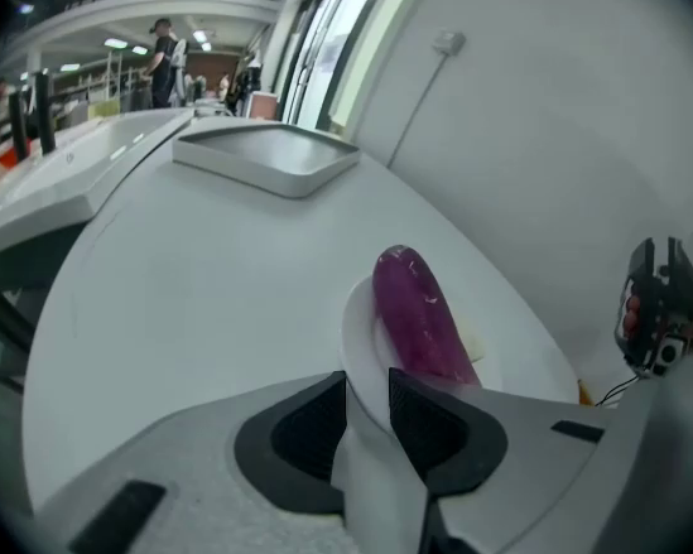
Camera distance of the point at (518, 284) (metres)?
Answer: The camera sees the point at (518, 284) at a depth of 0.396 metres.
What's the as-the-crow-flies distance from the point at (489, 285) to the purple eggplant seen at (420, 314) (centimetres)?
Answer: The segment joining the point at (489, 285) and the purple eggplant seen at (420, 314) has a length of 21.9 centimetres.
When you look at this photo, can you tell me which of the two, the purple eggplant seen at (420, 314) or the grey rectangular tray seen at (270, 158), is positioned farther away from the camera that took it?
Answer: Between the purple eggplant seen at (420, 314) and the grey rectangular tray seen at (270, 158), the one lying at greater depth is the grey rectangular tray.
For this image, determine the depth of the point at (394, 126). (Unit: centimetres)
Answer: In camera coordinates, the point at (394, 126) has a depth of 59.9 centimetres.
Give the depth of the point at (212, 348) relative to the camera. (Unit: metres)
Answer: The point at (212, 348) has a depth from the camera of 0.097 metres.
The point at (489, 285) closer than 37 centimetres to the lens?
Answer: Yes
